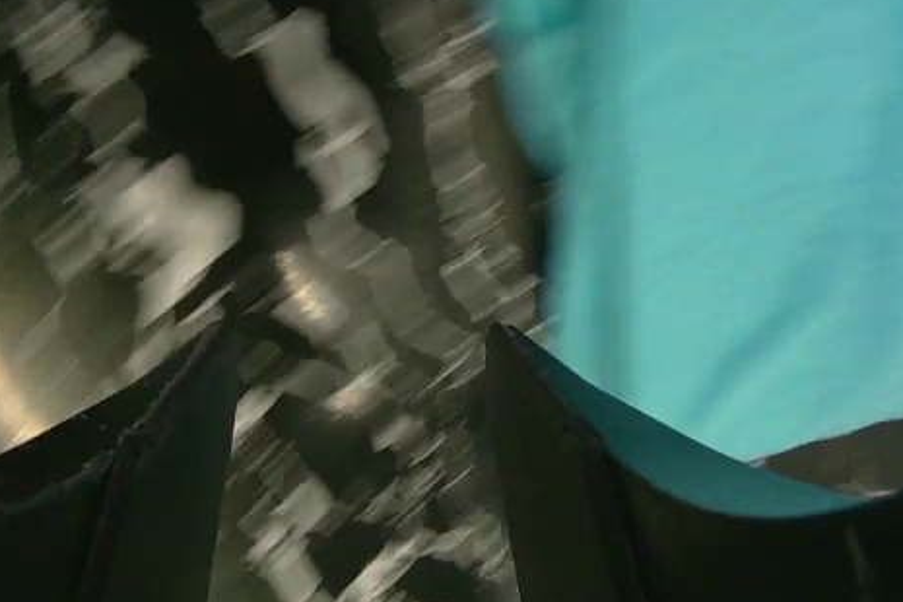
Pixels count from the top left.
Operator: Give the horizontal offset in the image from the fingertips to the turquoise shirt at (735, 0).
a. right 0.107 m
b. left 0.107 m
Robot: a
Operator: Tool tip moves 0.06 m along its heading. Still short of the turquoise shirt afterwards?
a. Yes
b. No
Robot: a
